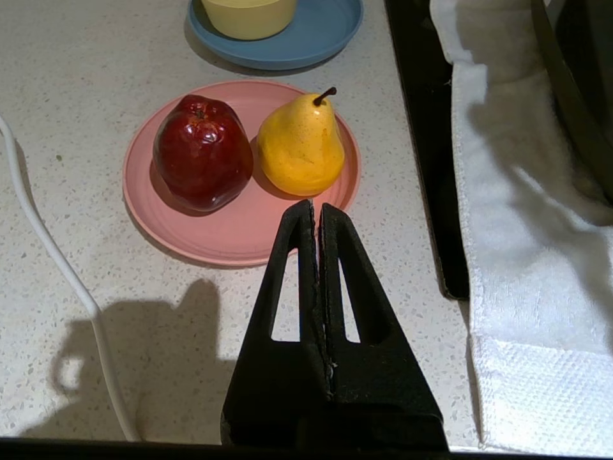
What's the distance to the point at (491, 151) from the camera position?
40.2 cm

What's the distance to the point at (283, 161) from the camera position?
32.2 cm

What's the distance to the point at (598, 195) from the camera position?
37.6 cm

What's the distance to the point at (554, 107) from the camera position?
42.6 cm

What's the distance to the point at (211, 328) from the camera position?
29.9 cm

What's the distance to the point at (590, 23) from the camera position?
34.8 cm

